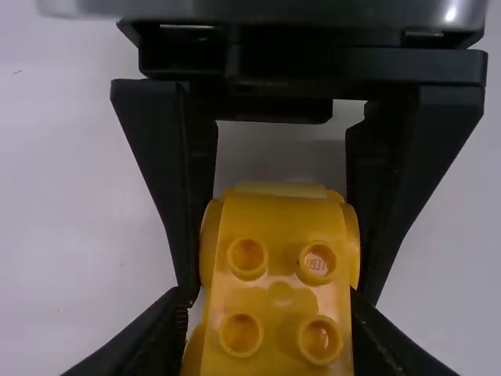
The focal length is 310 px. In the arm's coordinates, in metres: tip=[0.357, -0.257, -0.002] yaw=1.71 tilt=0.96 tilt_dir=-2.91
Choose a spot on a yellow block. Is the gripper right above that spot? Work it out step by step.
Yellow block: at (283, 294)
Spot straight below the gripper: (258, 301)
Offset right in the image ≈ 0.010 m
Offset up in the image ≈ -0.002 m
Image right, in the arm's axes = (cos(yaw), sin(yaw)) = (cos(1.71), sin(1.71)) = (-0.139, 0.990)
Image up, in the arm's axes = (-sin(yaw), cos(yaw)) = (-0.990, -0.139)
Move = offset right × image right + offset up × image up = 0.010 × (-0.139, 0.990) + (-0.002) × (-0.990, -0.139) = (0.001, 0.010) m
New position = tip + move = (0.357, -0.257) + (0.001, 0.010) = (0.358, -0.247) m
Distance to move = √(0.001² + 0.010²) = 0.010 m
Lined up (within 0.02 m)? 0.010 < 0.02, so yes
